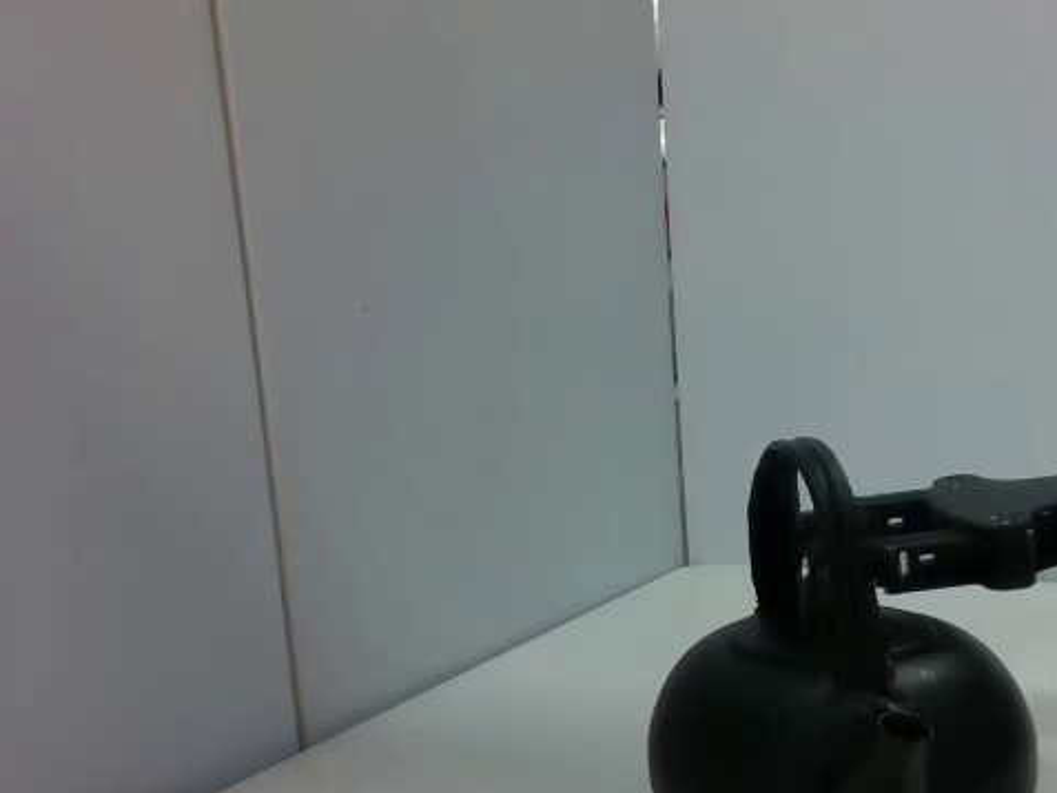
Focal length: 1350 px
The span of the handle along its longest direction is 7.4 cm.
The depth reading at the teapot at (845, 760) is 42.3 cm.
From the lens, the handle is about 44.0 cm away.
